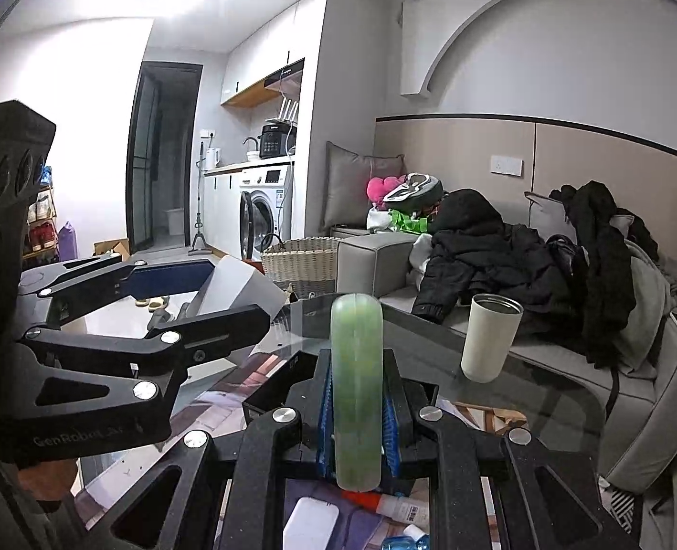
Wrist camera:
Is the flat green plastic case near (356, 386) at less than 12 cm from the camera?
1: Yes
2: No
1

Let me check the distance from the small tube near (399, 510) to the flat green plastic case near (356, 386).
1: 41 cm
2: 84 cm
3: 20 cm
4: 172 cm
3

In the actual world, point (233, 50) is how far from point (215, 219)?
1: 375 cm
2: 693 cm
3: 203 cm
4: 1281 cm
3

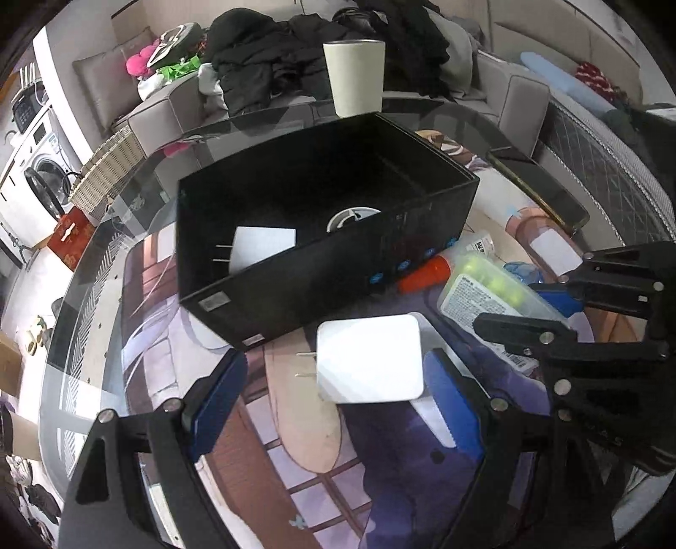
Is the mat near (296, 427) at less than 30 cm from the camera?
1: No
2: Yes
2

Let me check the distance from point (397, 92) to the mat near (296, 427).
1: 40 cm
2: 19 cm
3: 86 cm
3

In the actual world, point (361, 488) is how far from the white charger near (370, 359)?
1: 5 cm
2: 8 cm
2

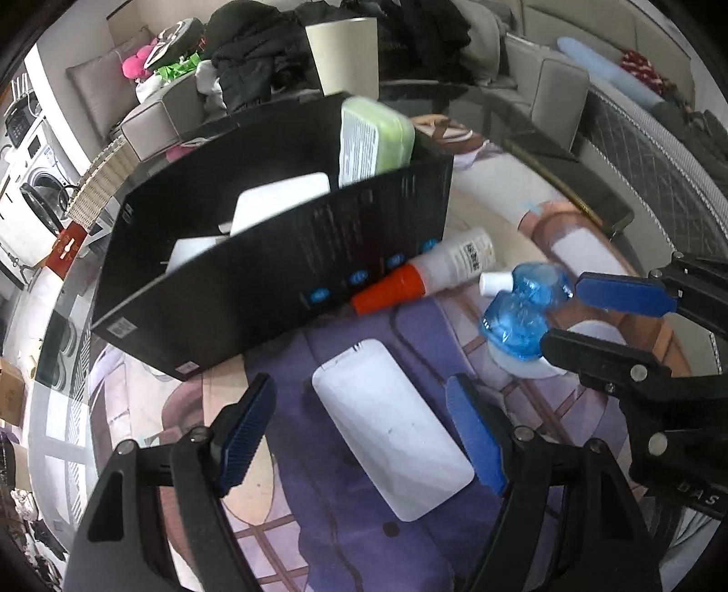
Is point (139, 231) at less than 8.9 cm from the camera?
1: Yes
2: No
2

Let me check the distance from the orange cap near (397, 290) to the white flat power bank near (391, 428).
1: 2 cm
2: 4 cm
3: 7 cm
4: 3 cm
3

In the actual world, the black open box near (273, 255) is how far from the green case near (373, 141)?
1: 7 cm
2: 13 cm
3: 4 cm
1

